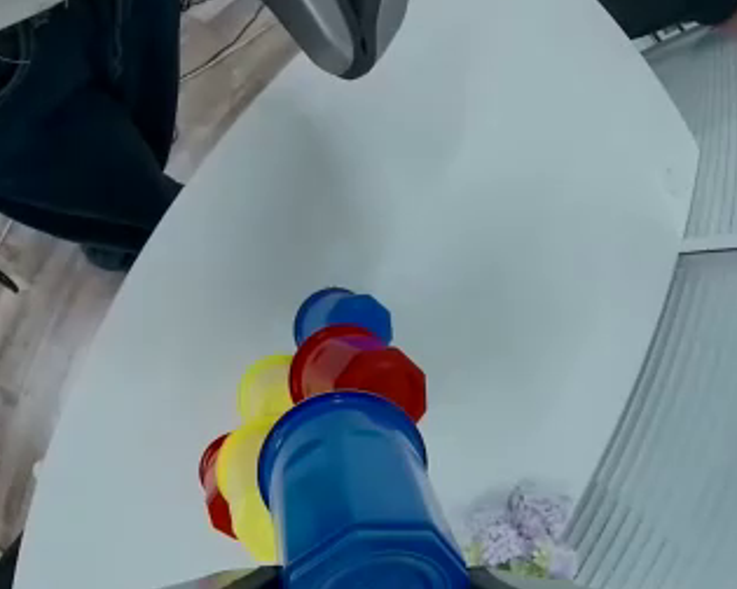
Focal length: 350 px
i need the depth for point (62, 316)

About 83.4 cm from the camera.

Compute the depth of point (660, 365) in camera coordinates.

It's roughly 44.6 cm from the lens.

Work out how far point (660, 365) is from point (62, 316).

Roughly 136.7 cm in a straight line.

